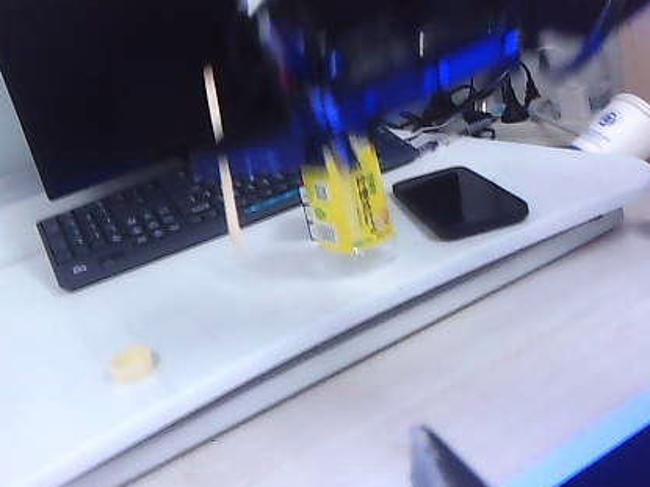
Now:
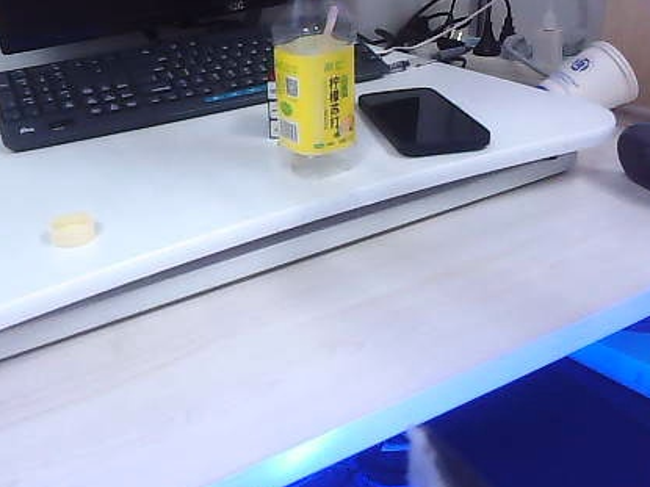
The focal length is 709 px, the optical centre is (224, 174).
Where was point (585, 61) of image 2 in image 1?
[611, 116]
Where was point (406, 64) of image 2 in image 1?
[435, 145]
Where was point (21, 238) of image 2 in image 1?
[85, 380]
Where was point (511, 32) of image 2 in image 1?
[535, 95]
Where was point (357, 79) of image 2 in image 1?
[386, 169]
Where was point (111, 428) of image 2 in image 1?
out of view
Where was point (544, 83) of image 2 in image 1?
[575, 143]
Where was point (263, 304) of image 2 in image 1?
[331, 412]
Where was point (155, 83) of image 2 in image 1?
[195, 204]
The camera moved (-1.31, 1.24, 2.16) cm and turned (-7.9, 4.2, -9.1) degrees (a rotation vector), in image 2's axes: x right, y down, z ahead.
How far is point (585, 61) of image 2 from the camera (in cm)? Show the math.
Same point in image 1: (611, 116)
Lens distortion: small
Corrected for the turn = (611, 116) rotated by (7.9, -4.2, 9.1) degrees = (563, 77)
Disparity in x = 563 - 585 = -22 px
Pixels from centre = 563 - 224 = 339 px
Depth = (focal length * move right - pixels from centre * move ahead) / disparity = (709 * (-1.31) - 339 * 2.16) / (-22) = (-928.79 - 732.24) / (-22) = -1661.03 / (-22) = 75.5 cm
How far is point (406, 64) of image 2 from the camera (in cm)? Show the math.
Same point in image 1: (435, 145)
Lens distortion: small
Corrected for the turn = (435, 145) rotated by (7.9, -4.2, 9.1) degrees = (391, 77)
Disparity in x = 391 - 406 = -15 px
Pixels from centre = 391 - 224 = 167 px
Depth = (focal length * move right - pixels from centre * move ahead) / disparity = (709 * (-1.31) - 167 * 2.16) / (-15) = (-928.79 - 360.72) / (-15) = -1289.51 / (-15) = 86.0 cm
